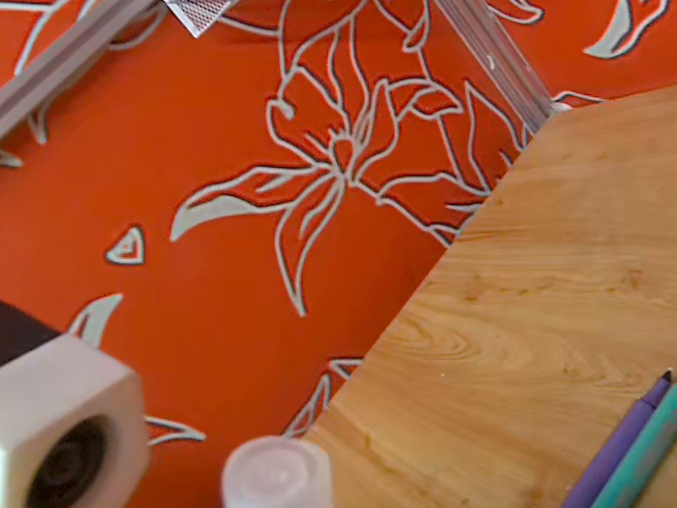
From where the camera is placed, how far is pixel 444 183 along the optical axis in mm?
832

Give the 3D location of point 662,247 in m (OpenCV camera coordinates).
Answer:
(0.251, -0.006, 0.499)

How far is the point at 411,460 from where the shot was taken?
1.781 feet

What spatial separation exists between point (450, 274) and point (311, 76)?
26.7 cm

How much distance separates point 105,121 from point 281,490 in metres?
0.639

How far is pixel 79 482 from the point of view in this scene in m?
0.129

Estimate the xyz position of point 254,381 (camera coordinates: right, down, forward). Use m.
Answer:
(-0.092, 0.130, 0.741)

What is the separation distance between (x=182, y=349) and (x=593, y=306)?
1.370 ft

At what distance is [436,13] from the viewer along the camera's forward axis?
0.823 m

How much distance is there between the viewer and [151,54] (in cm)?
68.7

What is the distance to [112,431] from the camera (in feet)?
0.431

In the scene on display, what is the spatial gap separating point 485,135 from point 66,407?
2.605ft

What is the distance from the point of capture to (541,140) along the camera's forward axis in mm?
796

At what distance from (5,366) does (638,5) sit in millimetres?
696

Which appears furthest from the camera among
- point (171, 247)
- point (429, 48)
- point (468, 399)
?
point (429, 48)

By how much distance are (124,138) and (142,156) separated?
2.4cm

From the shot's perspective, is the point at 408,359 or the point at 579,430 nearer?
the point at 579,430

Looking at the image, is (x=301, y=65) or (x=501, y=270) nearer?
(x=501, y=270)

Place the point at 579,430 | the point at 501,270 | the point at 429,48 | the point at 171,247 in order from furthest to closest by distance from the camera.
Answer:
the point at 429,48 > the point at 171,247 > the point at 501,270 > the point at 579,430

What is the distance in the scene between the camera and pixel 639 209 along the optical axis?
55.6 centimetres

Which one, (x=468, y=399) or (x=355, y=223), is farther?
(x=355, y=223)

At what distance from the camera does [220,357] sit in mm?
725

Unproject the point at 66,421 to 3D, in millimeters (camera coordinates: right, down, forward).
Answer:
(-48, 27, 119)
